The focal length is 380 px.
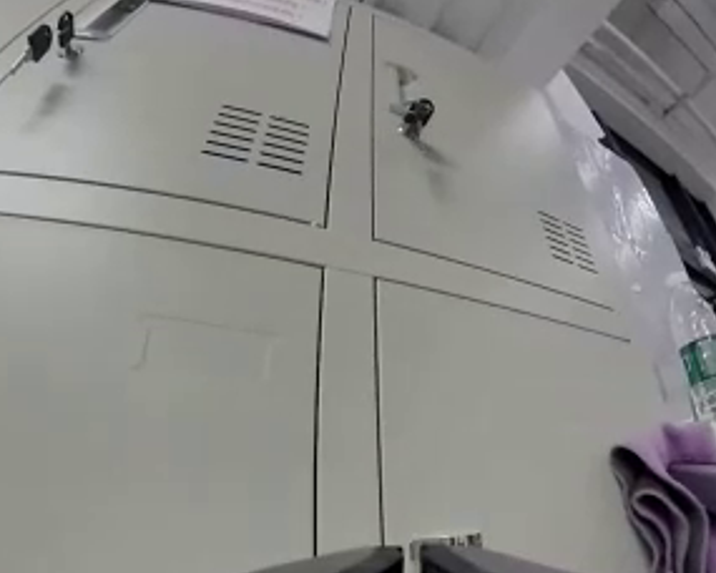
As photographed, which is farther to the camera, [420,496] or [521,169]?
[521,169]

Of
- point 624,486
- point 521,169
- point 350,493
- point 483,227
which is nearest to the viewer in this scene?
point 350,493

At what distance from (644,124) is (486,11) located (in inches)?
128.40

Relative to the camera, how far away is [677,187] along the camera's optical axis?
3.568m

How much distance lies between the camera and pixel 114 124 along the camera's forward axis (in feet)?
0.764

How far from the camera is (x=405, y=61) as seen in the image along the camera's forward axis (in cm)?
42.9

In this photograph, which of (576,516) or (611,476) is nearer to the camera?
(576,516)

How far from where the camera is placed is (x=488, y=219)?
0.313 m

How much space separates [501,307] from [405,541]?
0.172 metres

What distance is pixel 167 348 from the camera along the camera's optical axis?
0.557 feet

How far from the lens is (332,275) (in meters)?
0.224

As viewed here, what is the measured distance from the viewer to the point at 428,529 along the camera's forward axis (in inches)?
6.30

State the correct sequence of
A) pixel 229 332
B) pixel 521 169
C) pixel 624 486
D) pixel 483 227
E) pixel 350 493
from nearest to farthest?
pixel 350 493, pixel 229 332, pixel 624 486, pixel 483 227, pixel 521 169

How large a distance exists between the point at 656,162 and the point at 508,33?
12.342ft

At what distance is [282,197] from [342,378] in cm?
12.3

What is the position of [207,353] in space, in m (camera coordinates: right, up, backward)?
(-0.072, -0.030, -0.175)

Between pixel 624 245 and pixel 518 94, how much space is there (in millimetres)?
299

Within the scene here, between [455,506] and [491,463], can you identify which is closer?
[455,506]

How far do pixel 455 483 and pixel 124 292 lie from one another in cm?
19.5

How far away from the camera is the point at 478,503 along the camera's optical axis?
17.5 centimetres

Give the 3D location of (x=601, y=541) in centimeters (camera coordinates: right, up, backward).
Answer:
(15.9, -16.5, -18.2)

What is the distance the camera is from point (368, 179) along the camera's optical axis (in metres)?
0.283

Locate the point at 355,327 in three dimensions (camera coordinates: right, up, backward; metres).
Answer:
(-0.002, -0.023, -0.210)
